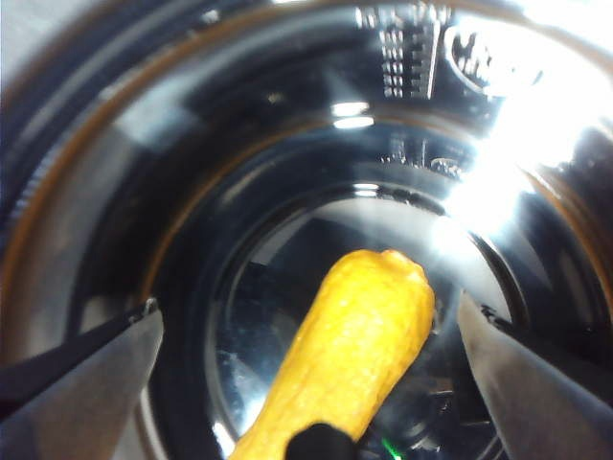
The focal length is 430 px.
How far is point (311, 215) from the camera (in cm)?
20.6
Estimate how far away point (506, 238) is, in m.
0.184
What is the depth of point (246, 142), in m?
0.176
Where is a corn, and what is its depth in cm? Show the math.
Position in the image: (351, 351)
Opposite edges: (292, 344), (387, 395)
Size in pixels = sqrt((387 - 292)^2 + (395 - 344)^2) = 108 px
Physical size: about 3.8 cm
Distance = focal length * physical size / size in pixels = 430 * 3.8 / 108 = 15.1 cm
